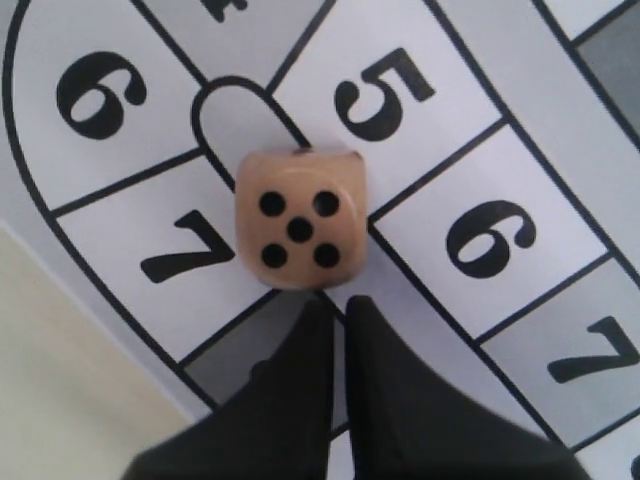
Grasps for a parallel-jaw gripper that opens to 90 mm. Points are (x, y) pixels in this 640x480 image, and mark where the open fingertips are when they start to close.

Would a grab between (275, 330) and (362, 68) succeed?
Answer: Yes

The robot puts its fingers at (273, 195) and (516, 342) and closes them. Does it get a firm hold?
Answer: No

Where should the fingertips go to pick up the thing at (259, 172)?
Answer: [[204, 204], [406, 208]]

